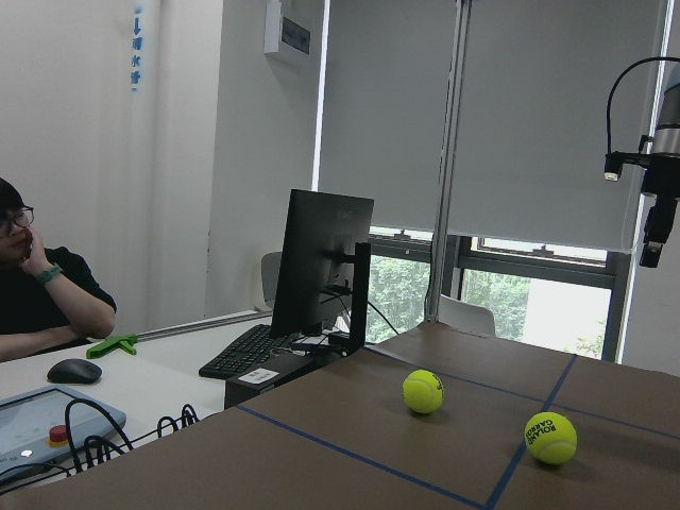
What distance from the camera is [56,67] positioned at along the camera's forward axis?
223.1 centimetres

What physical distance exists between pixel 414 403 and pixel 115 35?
2.439 metres

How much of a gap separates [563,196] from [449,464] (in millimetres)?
2042

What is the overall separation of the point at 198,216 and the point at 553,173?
173.2cm

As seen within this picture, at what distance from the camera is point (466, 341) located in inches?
49.79

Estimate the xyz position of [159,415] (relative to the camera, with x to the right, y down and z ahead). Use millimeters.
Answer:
(-345, 304, 943)

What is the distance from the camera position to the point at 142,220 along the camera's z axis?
98.86 inches

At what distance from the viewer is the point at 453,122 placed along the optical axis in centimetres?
136.9

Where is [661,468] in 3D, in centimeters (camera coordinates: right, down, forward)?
(45.6, 29.9, 69.5)

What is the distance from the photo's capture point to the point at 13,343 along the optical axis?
1.300m

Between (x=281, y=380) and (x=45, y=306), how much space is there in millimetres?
853

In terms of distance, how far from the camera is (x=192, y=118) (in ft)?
7.715

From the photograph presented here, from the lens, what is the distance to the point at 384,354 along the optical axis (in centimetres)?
110.2

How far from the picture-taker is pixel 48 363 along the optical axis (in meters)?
1.143

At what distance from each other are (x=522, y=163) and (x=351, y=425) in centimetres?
207.3

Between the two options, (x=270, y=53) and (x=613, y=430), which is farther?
(x=270, y=53)

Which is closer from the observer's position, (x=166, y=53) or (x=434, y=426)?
(x=434, y=426)

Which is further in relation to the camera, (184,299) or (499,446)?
(184,299)

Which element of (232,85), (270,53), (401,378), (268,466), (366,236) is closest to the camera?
(268,466)

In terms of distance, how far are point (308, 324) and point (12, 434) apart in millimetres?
607

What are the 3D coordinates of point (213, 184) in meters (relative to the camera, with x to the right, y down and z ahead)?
(-0.601, -0.345, 2.334)

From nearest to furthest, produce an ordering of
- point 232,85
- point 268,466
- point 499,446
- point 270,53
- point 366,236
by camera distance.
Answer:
point 268,466, point 499,446, point 366,236, point 232,85, point 270,53

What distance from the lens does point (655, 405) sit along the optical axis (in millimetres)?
936
